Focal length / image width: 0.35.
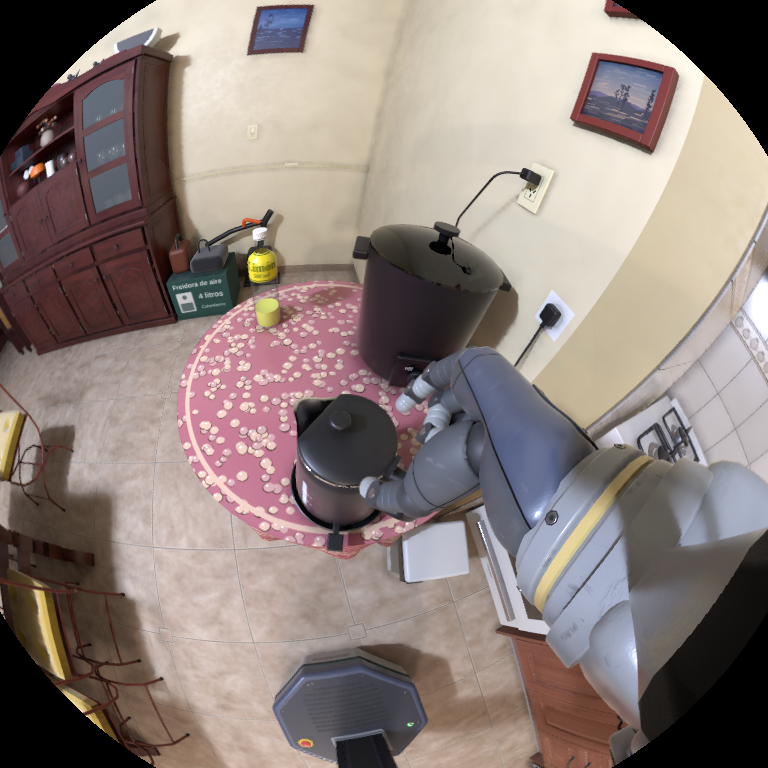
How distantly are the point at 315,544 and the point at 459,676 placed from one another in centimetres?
112.6

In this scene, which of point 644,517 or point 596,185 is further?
point 596,185

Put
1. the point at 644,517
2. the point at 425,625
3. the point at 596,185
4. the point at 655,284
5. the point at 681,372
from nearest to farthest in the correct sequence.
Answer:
1. the point at 644,517
2. the point at 655,284
3. the point at 596,185
4. the point at 681,372
5. the point at 425,625

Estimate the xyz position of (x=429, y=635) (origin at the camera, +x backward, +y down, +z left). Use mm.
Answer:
(-770, 1060, -192)

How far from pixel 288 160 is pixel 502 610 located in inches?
109.78

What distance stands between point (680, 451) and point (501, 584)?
81.9 centimetres

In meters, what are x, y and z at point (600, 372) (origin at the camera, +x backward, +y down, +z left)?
(-0.375, -0.021, -0.390)

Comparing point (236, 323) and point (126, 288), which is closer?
point (236, 323)

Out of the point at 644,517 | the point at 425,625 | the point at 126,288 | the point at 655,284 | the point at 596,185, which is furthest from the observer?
the point at 126,288

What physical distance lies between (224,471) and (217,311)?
62.83 inches

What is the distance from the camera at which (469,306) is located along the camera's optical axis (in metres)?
0.443

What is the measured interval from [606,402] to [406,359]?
1.312 feet

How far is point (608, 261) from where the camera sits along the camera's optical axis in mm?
317

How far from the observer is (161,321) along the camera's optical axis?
56.38 inches

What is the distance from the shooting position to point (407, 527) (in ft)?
1.457

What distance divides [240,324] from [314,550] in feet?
2.963

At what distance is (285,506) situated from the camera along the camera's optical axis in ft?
1.395

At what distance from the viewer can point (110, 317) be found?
120.0 centimetres

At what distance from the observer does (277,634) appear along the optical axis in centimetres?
67.5

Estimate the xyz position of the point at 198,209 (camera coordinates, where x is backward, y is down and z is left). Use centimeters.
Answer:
(-133.7, -127.1, 135.2)

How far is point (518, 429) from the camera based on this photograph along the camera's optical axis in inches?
3.02

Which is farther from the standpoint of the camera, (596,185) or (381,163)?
(381,163)

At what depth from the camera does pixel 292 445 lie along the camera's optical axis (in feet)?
1.636
